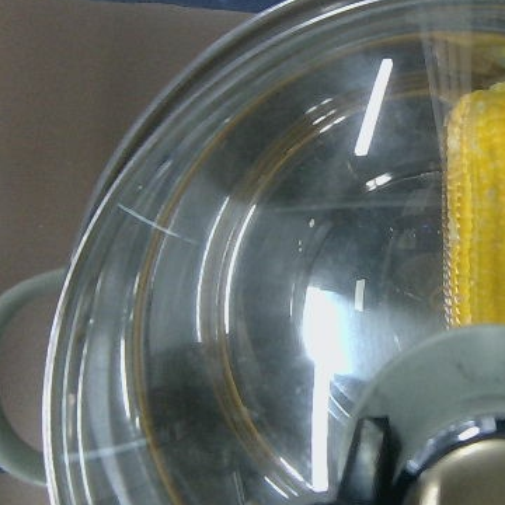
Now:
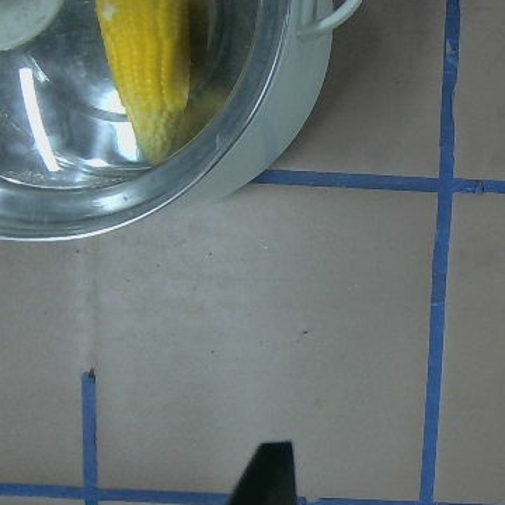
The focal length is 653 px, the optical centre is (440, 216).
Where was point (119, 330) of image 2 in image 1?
out of view
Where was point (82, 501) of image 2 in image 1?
out of view
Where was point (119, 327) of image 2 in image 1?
out of view
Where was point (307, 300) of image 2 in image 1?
out of view
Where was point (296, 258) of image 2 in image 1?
out of view
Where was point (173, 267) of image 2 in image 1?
out of view
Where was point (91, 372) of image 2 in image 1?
out of view
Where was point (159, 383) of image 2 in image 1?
out of view
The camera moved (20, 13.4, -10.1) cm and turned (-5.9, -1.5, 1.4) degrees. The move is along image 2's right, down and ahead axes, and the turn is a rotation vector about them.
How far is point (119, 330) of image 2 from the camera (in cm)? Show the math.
Same point in image 1: out of view, so can't triangulate
Depth by eye: about 45.5 cm
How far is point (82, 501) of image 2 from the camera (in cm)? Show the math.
Same point in image 1: out of view, so can't triangulate
Depth by eye: about 47.0 cm
